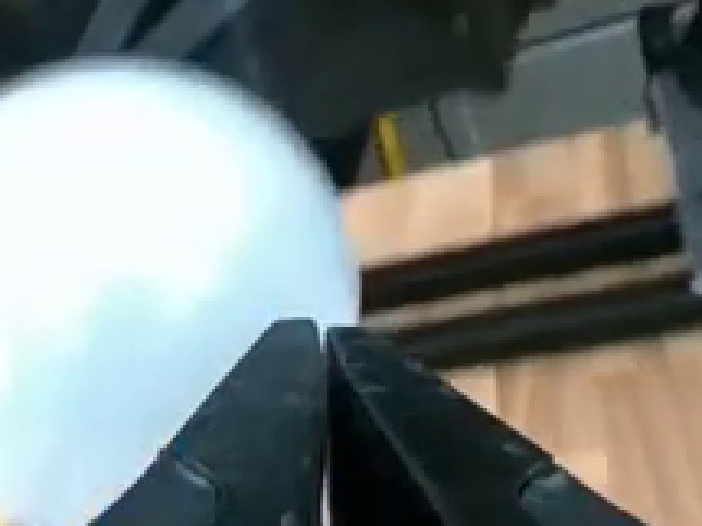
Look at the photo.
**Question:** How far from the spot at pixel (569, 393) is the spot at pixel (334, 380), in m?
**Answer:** 0.394

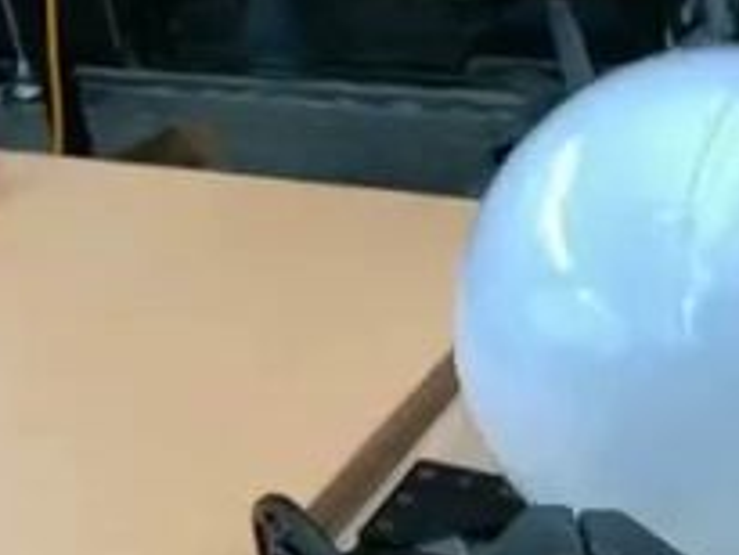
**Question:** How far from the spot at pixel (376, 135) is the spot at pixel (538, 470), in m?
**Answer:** 2.993

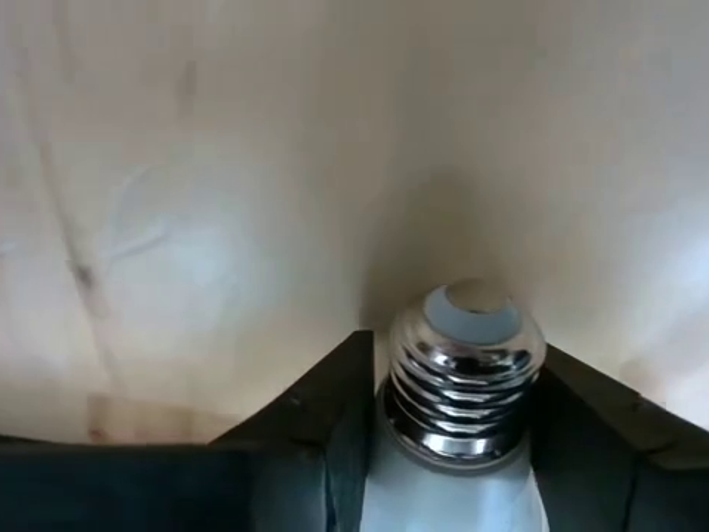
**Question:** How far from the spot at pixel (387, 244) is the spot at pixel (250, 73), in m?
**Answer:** 0.038

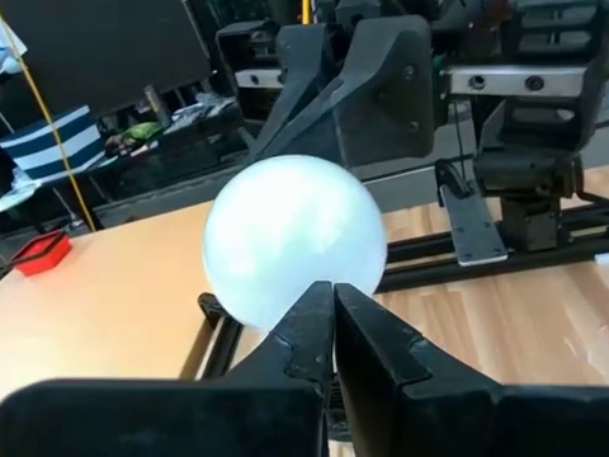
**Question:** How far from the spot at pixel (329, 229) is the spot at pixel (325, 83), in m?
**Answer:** 0.079

